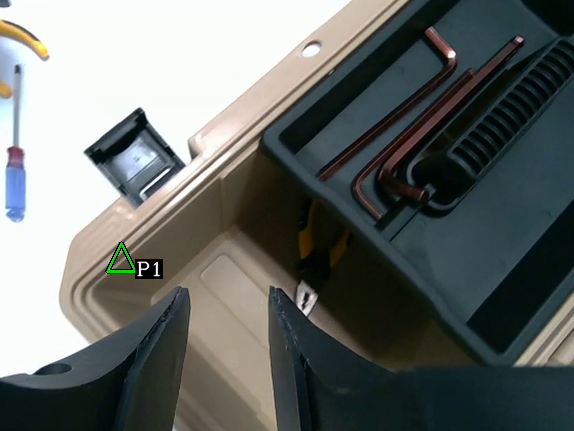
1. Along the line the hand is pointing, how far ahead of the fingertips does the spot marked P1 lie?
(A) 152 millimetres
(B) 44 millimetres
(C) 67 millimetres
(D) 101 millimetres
C
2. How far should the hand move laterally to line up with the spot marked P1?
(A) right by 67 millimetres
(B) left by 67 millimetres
B
